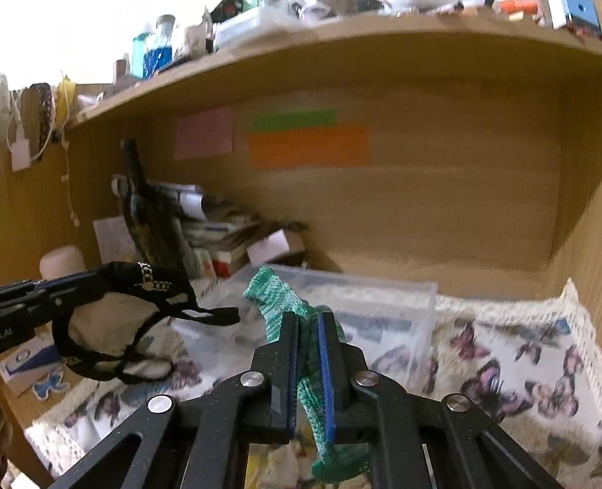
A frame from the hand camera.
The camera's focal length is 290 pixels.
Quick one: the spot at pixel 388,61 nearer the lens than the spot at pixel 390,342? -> Yes.
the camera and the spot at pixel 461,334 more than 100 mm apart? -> Yes.
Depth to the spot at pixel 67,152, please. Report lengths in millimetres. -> 369 mm.
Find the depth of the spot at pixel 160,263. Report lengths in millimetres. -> 406 mm.
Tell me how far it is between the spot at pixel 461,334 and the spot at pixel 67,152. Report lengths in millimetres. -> 662 mm.
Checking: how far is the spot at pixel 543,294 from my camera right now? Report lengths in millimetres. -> 362 mm.
